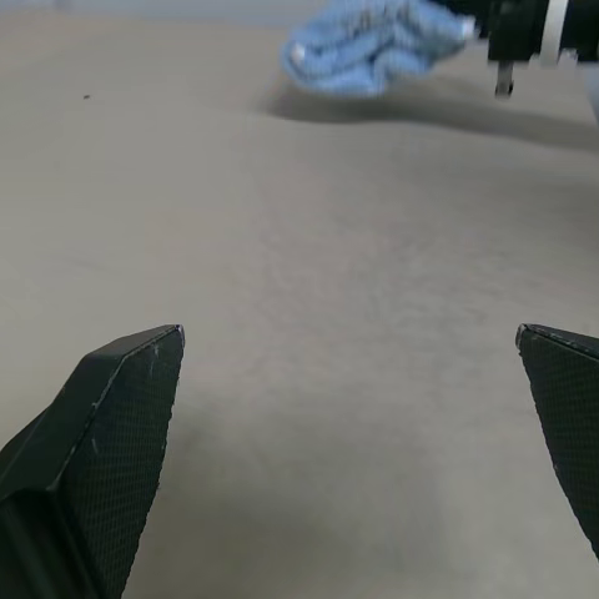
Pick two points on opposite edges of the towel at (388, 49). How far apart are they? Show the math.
True size ≈ 13.8 cm
Edges: (283, 49), (462, 49)
Size in the image = 462 − 283 = 179 px
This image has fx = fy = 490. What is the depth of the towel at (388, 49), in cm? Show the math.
Distance = focal length × true size / size in the image = 490 × 13.8 / 179 = 37.8 cm
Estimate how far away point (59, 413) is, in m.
0.065
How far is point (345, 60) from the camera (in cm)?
38.3
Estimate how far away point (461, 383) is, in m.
0.203
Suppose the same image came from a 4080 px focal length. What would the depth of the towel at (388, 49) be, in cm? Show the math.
Distance = focal length × true size / size in the image = 4080 × 13.8 / 179 = 314.5 cm
